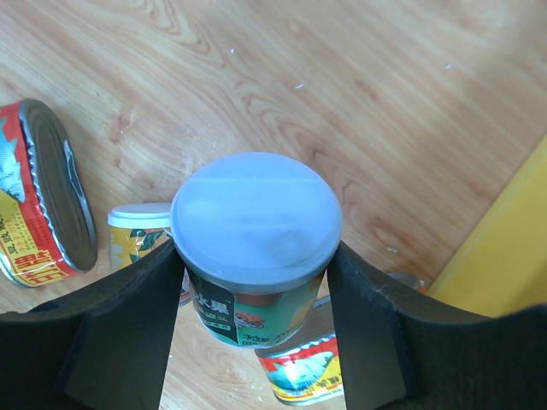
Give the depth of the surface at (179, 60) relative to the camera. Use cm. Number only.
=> 28.3
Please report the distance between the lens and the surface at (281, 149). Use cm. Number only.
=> 29.1
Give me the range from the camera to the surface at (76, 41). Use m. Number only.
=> 0.284
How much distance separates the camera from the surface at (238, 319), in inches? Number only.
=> 5.1
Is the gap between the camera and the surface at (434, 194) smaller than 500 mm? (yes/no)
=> Yes
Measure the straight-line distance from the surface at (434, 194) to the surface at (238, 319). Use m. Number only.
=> 0.233
